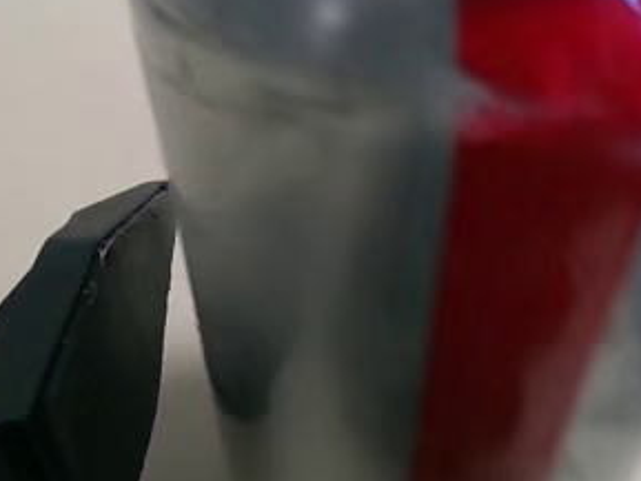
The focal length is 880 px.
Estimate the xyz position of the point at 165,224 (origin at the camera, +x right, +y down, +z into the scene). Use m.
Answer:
(-0.021, -0.002, 0.119)

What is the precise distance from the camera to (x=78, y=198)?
0.542 ft

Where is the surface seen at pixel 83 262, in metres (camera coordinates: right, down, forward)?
(-0.026, 0.002, 0.099)

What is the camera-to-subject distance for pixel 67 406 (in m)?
0.086

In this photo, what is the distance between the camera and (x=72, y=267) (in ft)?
0.322

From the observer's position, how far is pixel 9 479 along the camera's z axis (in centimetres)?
8.1

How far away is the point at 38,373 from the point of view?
84 millimetres

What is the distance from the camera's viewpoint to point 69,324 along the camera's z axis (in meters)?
0.091

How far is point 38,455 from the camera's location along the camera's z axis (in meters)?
0.081

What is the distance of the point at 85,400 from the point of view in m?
0.090

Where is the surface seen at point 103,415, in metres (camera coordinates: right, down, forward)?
(-0.022, 0.018, 0.094)

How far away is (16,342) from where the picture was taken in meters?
0.088
